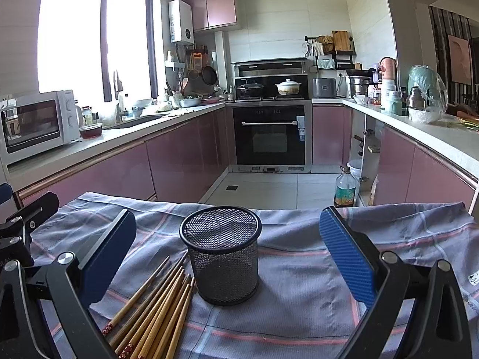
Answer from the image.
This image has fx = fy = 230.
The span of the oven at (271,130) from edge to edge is three feet.
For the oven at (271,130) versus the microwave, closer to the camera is the microwave.
